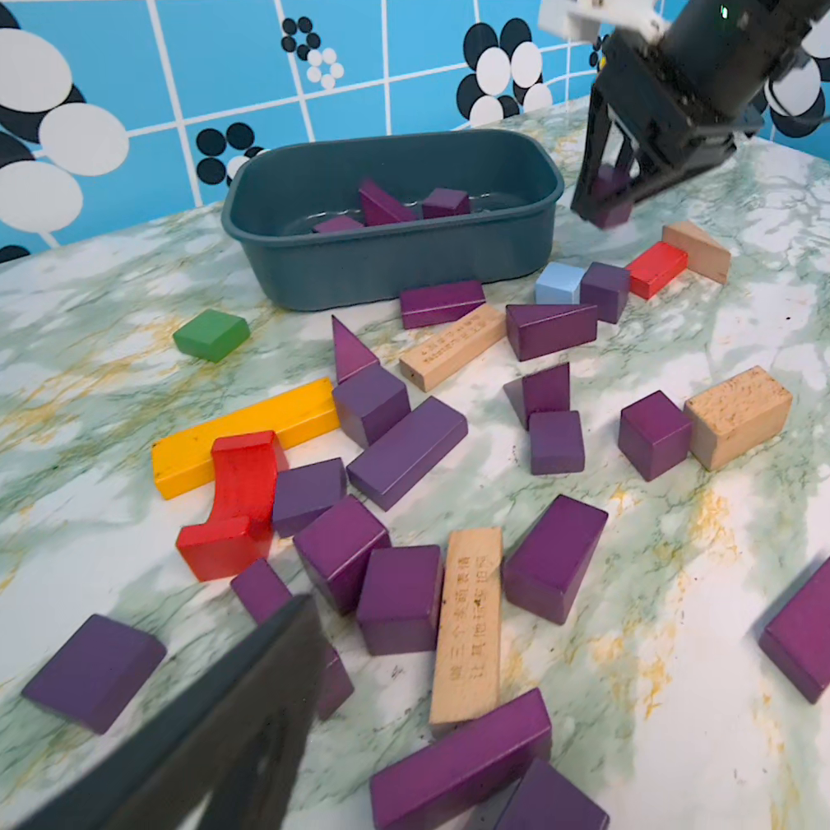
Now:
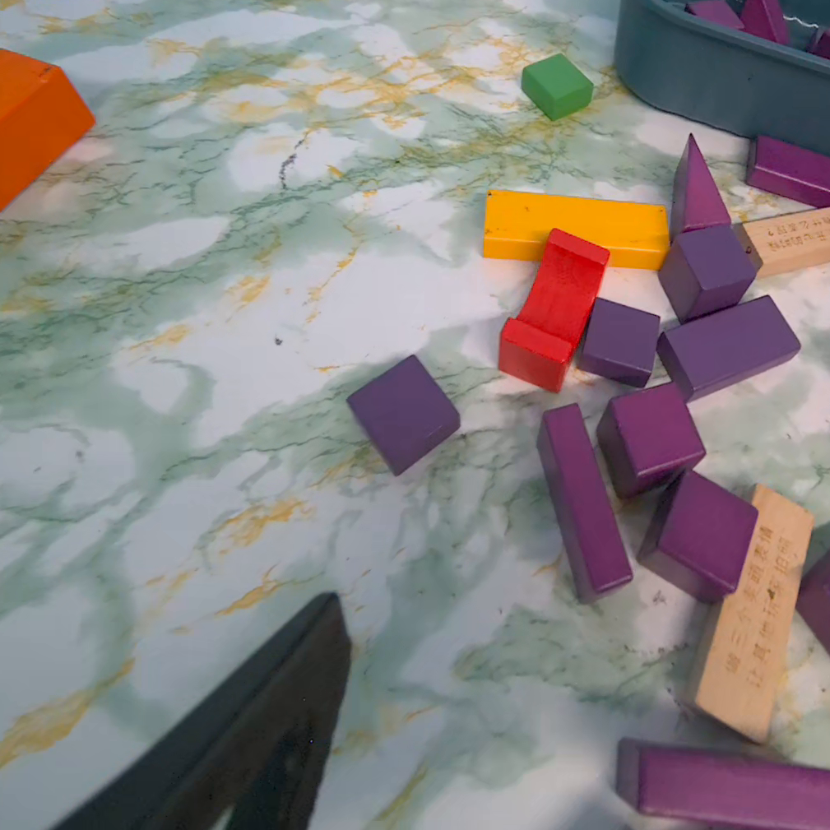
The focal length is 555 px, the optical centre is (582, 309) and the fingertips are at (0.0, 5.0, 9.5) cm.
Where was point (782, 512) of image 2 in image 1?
[474, 539]
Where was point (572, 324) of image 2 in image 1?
[257, 503]
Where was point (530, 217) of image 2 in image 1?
[201, 443]
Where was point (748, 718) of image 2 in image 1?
[477, 704]
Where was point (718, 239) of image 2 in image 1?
[369, 377]
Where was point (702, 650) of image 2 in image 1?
[432, 681]
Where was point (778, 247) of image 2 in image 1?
[432, 359]
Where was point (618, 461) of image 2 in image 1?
[326, 587]
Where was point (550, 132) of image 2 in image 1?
[216, 372]
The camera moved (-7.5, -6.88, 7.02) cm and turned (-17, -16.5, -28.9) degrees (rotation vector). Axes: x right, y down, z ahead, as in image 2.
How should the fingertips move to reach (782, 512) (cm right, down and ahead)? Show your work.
Match in image 1: (474, 539)
Lens distortion: small
With the camera's turn undone = (474, 539) rotated by (17, 16.5, 28.9) degrees = (582, 329)
Parallax in x = 582 - 782 = -200 px
Pixels from centre = 582 - 582 = 0 px
Depth = (focal length × move right - pixels from centre × move ahead) / parallax = (555 × (-7.5) - 0 × 7.02) / (-200) = (-4162.5 - 0) / (-200) = -4162.5 / (-200) = 20.8 cm
Right of the camera ≈ 7.5 cm
Down from the camera ≈ 7.2 cm
Offset = (right, down, depth) - fingertips = (7.5, 7.2, 20.8) - (0.0, 5.0, 9.5) = (7.5, 2.2, 11.3) cm
Between the fingers? no
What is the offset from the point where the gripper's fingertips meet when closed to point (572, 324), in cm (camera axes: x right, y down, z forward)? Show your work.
Match in image 1: (257, 503)
Lens distortion: small
With the camera's turn undone = (257, 503) rotated by (17, 16.5, 28.9) degrees = (438, 206)
Parallax in x = 438 - 572 = -134 px
Pixels from centre = 438 - 582 = -144 px
Depth = (focal length × move right - pixels from centre × move ahead) / parallax = (555 × (-7.5) - (-144) × 7.02) / (-134) = (-4162.5 - (-1010.88)) / (-134) = -3151.62 / (-134) = 23.5 cm
Right of the camera = (x - centre x) × depth / focal length = (572 - 582) × 23.5 / 555 = -0.4 cm
Down from the camera = (y - centre y) × depth / focal length = (324 - 309) × 23.5 / 555 = 0.6 cm
Offset = (right, down, depth) - fingertips = (-0.4, 0.6, 23.5) - (0.0, 5.0, 9.5) = (-0.4, -4.4, 14.0) cm
Between the fingers? no
